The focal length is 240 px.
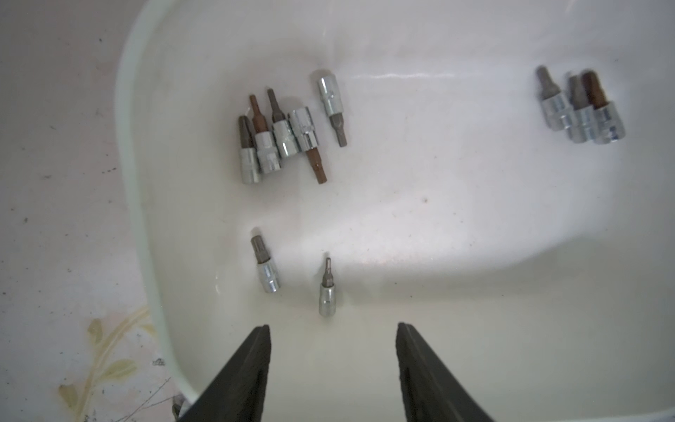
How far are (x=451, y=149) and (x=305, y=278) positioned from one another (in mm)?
114

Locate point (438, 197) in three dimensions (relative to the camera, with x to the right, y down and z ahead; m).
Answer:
(0.063, -0.005, 0.143)

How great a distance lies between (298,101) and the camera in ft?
0.415

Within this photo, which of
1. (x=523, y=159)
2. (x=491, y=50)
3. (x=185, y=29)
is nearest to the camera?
(x=185, y=29)

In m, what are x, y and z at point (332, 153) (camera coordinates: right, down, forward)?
(-0.001, -0.028, 0.134)

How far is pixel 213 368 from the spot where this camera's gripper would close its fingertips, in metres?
0.054

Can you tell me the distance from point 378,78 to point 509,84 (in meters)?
0.073

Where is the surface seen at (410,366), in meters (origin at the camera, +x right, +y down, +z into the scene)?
(0.027, 0.052, 0.082)

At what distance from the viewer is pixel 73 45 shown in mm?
123

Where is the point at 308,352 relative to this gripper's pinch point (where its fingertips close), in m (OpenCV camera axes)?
(-0.014, 0.027, 0.038)

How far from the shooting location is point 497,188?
0.143 metres

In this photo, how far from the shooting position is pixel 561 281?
156mm

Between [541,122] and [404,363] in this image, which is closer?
[404,363]

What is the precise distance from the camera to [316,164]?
12.9 centimetres

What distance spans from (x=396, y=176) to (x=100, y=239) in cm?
18.4

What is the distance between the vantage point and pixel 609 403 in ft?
0.348

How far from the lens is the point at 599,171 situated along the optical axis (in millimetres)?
142

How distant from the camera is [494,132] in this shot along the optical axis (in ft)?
0.446

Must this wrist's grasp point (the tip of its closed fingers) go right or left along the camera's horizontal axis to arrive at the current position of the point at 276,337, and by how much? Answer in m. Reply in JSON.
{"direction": "left", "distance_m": 0.033}

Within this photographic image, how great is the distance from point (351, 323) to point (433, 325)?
0.052 meters

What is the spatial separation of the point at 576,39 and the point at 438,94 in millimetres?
66

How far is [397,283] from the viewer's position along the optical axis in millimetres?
154

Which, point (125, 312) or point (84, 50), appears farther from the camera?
point (125, 312)

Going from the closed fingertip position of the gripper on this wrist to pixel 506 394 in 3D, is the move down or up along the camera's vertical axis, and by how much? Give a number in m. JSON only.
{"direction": "down", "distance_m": 0.032}

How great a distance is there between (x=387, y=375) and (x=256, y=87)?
155mm

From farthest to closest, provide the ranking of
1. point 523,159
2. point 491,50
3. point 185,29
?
1. point 523,159
2. point 491,50
3. point 185,29
